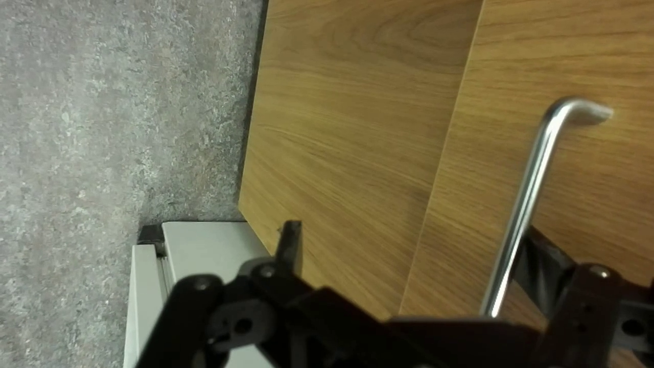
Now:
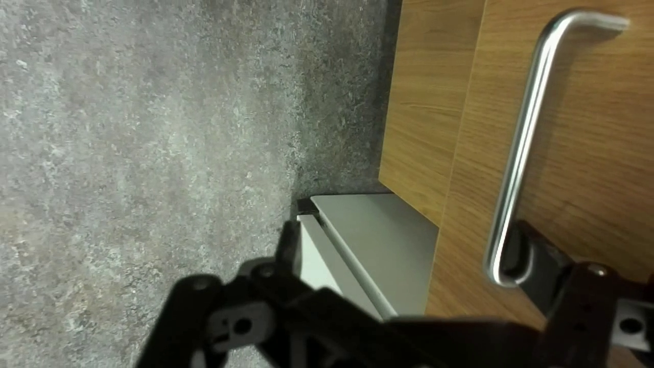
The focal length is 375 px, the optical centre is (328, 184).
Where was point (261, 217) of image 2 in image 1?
[98, 246]
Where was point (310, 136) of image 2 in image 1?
[165, 153]
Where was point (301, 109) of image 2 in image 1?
[153, 121]
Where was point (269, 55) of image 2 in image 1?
[113, 56]
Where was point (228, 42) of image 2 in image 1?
[57, 33]
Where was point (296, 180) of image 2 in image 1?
[146, 202]
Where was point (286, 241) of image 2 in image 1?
on the gripper
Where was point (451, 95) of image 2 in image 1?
[294, 119]
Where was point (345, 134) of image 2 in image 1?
[208, 154]
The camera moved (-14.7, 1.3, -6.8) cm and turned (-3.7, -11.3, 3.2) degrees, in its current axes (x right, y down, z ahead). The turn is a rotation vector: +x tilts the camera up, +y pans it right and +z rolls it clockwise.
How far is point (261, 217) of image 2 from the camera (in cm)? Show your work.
Match in image 1: (98, 246)
Lens distortion: small
Without the rotation = (98, 246) rotated by (3.7, 11.3, -3.2) degrees = (194, 226)
Parallax in x = 194 - 261 = -67 px
Pixels from centre = 194 - 328 = -134 px
Depth = (focal length × move right - pixels from centre × move ahead) / parallax = (375 × (-14.7) - (-134) × (-6.8)) / (-67) = (-5512.5 - 911.2) / (-67) = -6423.7 / (-67) = 95.9 cm
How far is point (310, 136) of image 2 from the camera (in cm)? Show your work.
Match in image 1: (165, 153)
Lens distortion: small
Without the rotation = (165, 153) rotated by (3.7, 11.3, -3.2) degrees = (244, 138)
Parallax in x = 244 - 310 = -66 px
Pixels from centre = 244 - 328 = -84 px
Depth = (focal length × move right - pixels from centre × move ahead) / parallax = (375 × (-14.7) - (-84) × (-6.8)) / (-66) = (-5512.5 - 571.2) / (-66) = -6083.7 / (-66) = 92.2 cm
